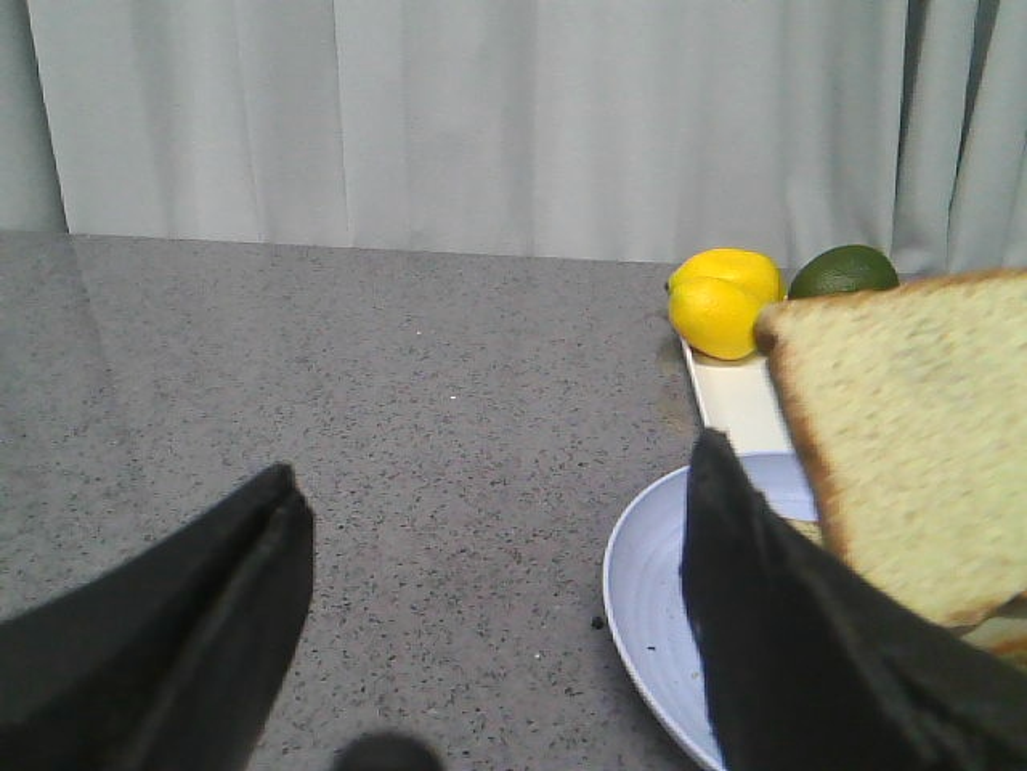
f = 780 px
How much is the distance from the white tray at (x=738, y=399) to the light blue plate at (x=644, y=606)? approx 8.7 inches
